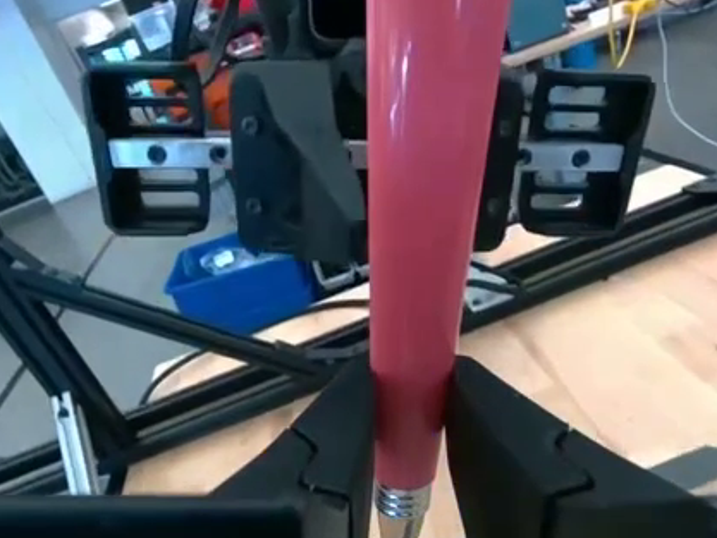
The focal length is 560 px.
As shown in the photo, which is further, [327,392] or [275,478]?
[327,392]

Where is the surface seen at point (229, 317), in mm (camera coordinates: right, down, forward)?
(-517, 193, 2216)

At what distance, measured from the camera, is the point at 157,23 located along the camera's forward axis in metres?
2.344

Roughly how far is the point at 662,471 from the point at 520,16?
2.017 metres

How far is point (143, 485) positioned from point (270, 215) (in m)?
0.470

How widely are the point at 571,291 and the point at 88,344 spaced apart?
9.591 feet

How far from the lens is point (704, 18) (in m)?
4.507

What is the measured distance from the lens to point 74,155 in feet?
15.972

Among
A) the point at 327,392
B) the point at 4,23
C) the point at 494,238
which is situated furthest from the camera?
the point at 4,23

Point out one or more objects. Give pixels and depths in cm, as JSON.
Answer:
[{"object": "metal collar", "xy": [396, 501], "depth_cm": 11.3}]

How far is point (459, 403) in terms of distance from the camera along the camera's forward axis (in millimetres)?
88

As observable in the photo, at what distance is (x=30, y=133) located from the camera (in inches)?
185.90

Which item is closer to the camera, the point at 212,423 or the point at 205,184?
the point at 205,184

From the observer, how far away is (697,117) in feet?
9.659

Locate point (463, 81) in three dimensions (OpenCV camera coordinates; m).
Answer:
(0.013, -0.024, 0.071)

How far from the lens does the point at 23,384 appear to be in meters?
2.733

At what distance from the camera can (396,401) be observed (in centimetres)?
9.9

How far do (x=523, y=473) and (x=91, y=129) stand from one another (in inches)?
6.56
